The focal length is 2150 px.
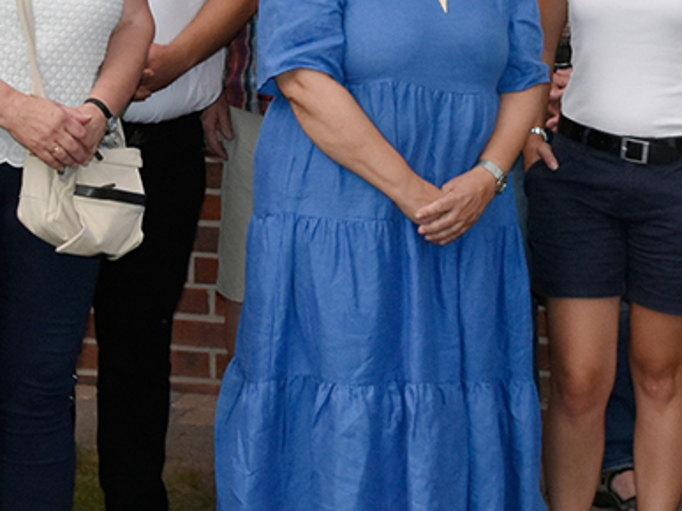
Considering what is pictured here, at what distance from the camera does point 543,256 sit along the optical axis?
4.39 m

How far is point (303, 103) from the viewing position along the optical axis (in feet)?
13.1

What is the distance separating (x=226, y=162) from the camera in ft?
16.3

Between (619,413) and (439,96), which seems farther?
(619,413)

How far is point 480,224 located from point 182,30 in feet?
2.85

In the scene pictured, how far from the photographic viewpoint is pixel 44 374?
4099 millimetres

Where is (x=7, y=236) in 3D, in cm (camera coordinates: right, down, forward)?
(-62, -3, 400)

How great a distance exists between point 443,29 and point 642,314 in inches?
30.8

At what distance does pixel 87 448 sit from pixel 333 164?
1.98 metres

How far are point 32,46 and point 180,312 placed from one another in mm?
2486

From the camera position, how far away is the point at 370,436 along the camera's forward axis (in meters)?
4.02

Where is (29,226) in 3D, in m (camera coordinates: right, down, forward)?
(-0.56, -0.05, 3.91)

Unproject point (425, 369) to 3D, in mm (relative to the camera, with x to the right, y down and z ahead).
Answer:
(159, 213, 4058)

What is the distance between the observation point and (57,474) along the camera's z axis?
4.16m

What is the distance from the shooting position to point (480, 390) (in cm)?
412

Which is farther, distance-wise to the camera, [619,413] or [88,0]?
[619,413]

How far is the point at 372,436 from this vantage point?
4.03 m

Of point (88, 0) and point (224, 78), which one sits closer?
point (88, 0)

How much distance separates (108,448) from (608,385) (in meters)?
1.18

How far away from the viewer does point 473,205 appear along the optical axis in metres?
4.02

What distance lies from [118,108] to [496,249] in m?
0.78
